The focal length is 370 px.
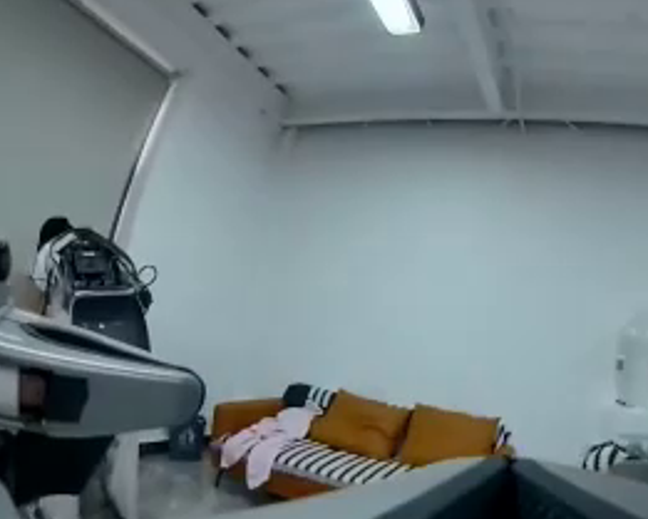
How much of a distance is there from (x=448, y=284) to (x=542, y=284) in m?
0.619

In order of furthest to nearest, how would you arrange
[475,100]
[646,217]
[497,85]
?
[475,100]
[497,85]
[646,217]

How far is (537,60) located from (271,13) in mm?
1761

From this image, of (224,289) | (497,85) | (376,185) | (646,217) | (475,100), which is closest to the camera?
(646,217)

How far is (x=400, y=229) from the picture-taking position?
8.704 feet

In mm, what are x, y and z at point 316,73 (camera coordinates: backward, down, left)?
(-2962, -1435, 140)

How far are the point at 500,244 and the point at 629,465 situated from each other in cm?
161.6

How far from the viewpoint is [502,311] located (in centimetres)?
209.6

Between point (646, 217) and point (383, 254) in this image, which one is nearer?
point (646, 217)

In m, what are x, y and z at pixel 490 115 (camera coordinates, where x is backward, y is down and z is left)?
(-2.334, -1.022, -1.056)

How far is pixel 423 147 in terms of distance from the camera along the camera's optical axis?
2744 millimetres

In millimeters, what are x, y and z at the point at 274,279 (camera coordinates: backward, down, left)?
(-3195, 154, 392)

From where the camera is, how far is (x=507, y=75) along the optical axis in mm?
2173

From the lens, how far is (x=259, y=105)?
325.4cm

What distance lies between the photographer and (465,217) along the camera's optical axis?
7.866 feet

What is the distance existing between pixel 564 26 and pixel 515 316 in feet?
5.794

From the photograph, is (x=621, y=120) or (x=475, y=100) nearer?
(x=621, y=120)

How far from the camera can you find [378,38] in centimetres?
234.1

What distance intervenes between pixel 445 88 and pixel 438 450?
2.469 metres

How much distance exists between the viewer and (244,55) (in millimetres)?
2999

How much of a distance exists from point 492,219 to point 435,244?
1.391ft

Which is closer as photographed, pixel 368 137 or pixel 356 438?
pixel 356 438

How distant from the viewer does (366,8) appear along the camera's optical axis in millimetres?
2124
